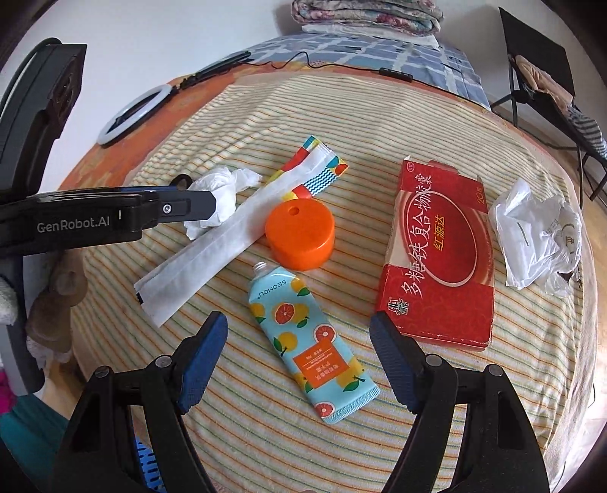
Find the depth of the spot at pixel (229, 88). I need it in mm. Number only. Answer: 331
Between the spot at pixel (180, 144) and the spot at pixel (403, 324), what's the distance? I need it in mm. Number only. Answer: 320
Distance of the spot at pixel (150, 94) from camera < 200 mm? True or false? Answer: False.
